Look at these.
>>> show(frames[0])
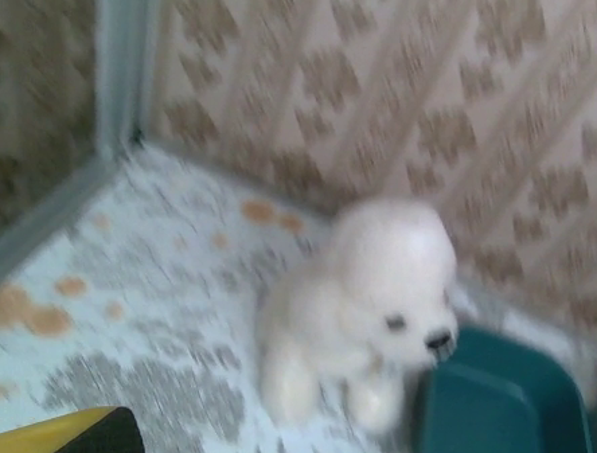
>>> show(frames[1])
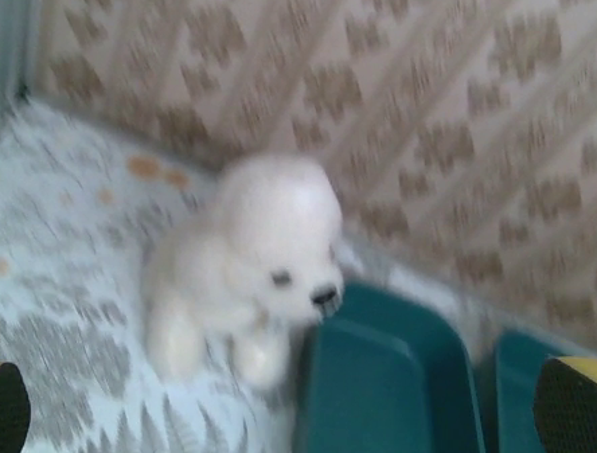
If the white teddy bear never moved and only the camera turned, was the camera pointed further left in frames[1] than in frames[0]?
no
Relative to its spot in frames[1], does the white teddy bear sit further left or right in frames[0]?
right
